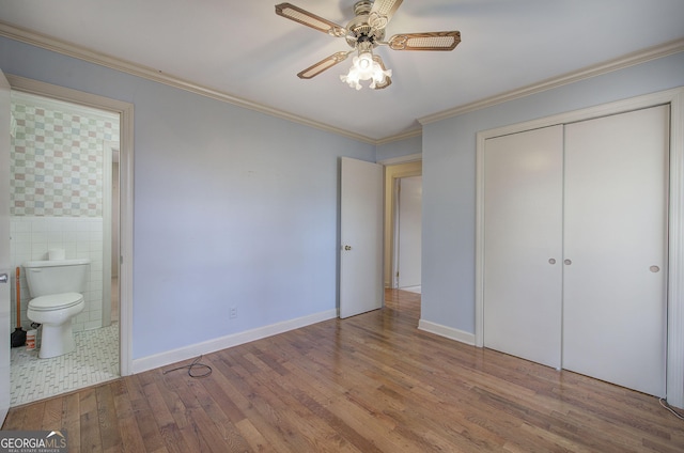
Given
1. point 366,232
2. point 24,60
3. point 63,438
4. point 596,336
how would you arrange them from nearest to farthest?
point 63,438 < point 24,60 < point 596,336 < point 366,232

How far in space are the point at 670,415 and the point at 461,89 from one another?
2.73m

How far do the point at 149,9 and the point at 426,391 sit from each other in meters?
3.02

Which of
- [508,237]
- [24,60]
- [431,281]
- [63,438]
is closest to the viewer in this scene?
[63,438]

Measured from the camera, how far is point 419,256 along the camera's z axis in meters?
5.90

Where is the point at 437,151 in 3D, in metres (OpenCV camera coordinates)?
(1.05, -0.83, 3.21)

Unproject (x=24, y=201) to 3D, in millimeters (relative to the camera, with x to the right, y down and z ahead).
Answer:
(-3187, -252, 2936)

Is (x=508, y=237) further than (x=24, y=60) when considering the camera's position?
Yes

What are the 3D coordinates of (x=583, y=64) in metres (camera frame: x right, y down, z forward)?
(1.82, -1.22, 2.21)

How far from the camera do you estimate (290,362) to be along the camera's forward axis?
8.34ft

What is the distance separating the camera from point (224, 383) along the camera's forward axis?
2217mm

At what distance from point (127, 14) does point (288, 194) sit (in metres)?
1.92

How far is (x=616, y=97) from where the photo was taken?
7.22 feet

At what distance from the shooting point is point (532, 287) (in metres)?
2.59

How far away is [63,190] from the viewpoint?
312 cm

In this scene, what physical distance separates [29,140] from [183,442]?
327 centimetres

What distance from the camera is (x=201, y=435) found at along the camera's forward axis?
168cm

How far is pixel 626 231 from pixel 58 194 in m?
5.20

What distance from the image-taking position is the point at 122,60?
220cm

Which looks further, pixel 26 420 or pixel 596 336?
pixel 596 336

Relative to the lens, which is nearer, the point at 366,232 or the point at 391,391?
the point at 391,391

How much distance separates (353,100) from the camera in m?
2.89

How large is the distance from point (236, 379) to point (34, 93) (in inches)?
95.9
